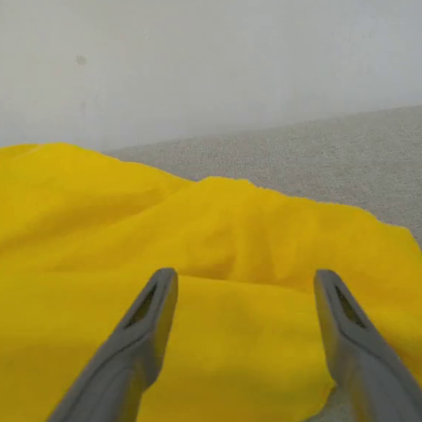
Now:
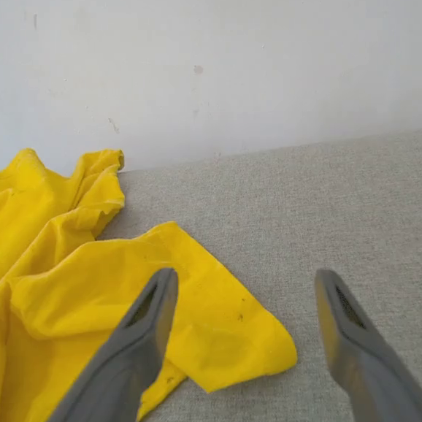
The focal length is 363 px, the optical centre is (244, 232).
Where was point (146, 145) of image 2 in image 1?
[32, 141]
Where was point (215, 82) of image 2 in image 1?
[100, 74]
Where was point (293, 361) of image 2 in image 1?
hidden
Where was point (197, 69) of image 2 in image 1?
[80, 60]
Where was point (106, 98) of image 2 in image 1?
out of view
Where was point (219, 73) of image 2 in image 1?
[104, 65]
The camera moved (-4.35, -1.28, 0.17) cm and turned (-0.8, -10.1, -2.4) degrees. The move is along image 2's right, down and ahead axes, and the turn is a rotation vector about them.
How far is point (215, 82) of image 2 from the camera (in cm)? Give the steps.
In image 1: (100, 74)
Lens distortion: small
With the camera's turn undone = (100, 74) rotated by (0.8, 10.1, 2.4) degrees = (176, 72)
Parallax in x = 176 - 215 = -39 px
Pixels from centre = 176 - 244 = -68 px
Depth = (focal length * move right - pixels from centre * move ahead) / parallax = (363 * (-4.35) - (-68) * 0.17) / (-39) = (-1579.05 - (-11.56)) / (-39) = -1567.49 / (-39) = 40.2 cm
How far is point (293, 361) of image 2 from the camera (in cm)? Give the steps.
In image 1: hidden, so can't triangulate
Depth by eye ≈ 16.7 cm
